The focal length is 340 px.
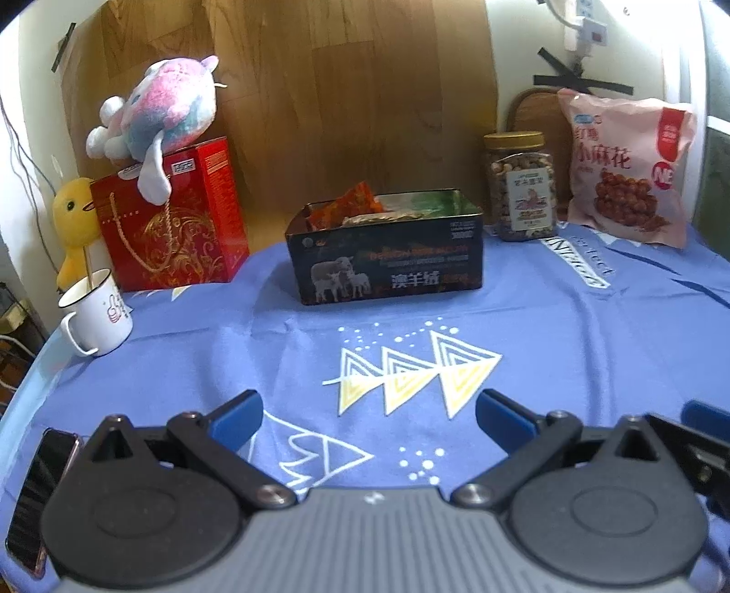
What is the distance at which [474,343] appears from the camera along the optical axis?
10.89 inches

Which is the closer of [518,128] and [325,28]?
[325,28]

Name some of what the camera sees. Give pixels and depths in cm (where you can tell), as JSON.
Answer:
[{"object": "white mug", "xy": [96, 310], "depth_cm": 29.7}, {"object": "yellow duck", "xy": [75, 219]}, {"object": "plush toy", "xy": [160, 119], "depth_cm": 28.4}, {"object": "pink snack bag", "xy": [628, 169], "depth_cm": 34.3}, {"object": "phone", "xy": [41, 493]}, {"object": "dark open box", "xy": [388, 265], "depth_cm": 33.0}]

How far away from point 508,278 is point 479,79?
0.30m

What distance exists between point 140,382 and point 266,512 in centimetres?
31.0

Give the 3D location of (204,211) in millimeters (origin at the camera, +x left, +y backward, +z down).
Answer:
(212, -373, -126)

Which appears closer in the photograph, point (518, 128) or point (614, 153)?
point (614, 153)

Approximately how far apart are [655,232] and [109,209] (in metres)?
0.79

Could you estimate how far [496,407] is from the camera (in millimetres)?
117

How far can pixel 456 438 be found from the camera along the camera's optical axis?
208 millimetres

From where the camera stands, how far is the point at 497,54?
14.54 inches

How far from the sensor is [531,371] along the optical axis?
0.794 ft

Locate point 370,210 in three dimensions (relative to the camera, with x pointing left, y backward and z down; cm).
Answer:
(0.4, -40.4, -12.5)

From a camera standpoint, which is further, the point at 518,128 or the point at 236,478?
the point at 518,128

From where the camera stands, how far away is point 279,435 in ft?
0.73

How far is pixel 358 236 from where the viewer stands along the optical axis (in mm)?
314

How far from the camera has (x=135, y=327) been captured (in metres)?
0.35

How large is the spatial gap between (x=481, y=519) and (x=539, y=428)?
1.89 inches
